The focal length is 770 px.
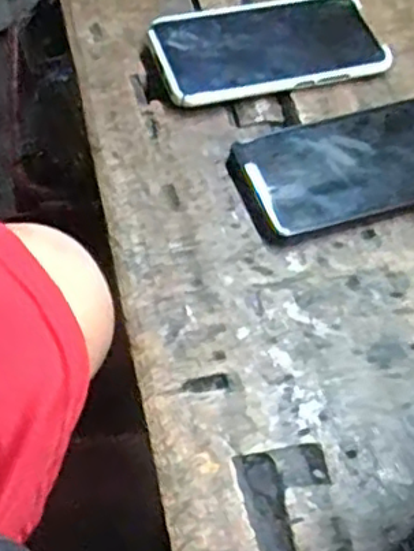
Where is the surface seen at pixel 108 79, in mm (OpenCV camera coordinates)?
(-67, -133, 526)

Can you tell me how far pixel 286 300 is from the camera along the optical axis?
452 millimetres

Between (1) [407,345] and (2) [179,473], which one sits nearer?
(2) [179,473]

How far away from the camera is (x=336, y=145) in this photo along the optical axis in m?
0.51

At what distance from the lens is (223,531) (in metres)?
0.38

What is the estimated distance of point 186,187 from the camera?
48.5 centimetres

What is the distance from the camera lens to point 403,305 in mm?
459

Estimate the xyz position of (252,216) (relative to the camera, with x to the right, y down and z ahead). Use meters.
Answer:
(0.027, -0.036, 0.479)

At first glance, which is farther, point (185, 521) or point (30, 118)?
point (30, 118)

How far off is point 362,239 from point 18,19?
73.3 cm

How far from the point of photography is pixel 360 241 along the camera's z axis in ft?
1.58

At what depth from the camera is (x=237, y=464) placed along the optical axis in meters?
0.40

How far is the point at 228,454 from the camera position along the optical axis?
399 mm

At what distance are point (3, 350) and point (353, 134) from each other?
0.29 m

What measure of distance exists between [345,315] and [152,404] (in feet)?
0.42

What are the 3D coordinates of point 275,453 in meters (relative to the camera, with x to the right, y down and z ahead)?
(0.036, 0.093, 0.403)

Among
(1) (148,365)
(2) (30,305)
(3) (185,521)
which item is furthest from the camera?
(1) (148,365)

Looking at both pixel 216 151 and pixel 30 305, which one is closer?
pixel 30 305

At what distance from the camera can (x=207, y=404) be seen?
0.41 metres

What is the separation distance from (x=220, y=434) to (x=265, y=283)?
0.10m

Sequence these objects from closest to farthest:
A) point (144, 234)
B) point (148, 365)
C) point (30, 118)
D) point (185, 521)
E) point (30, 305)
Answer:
point (30, 305)
point (185, 521)
point (148, 365)
point (144, 234)
point (30, 118)

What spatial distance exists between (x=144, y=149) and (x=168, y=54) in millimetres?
73

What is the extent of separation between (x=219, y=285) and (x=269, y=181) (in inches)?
3.07
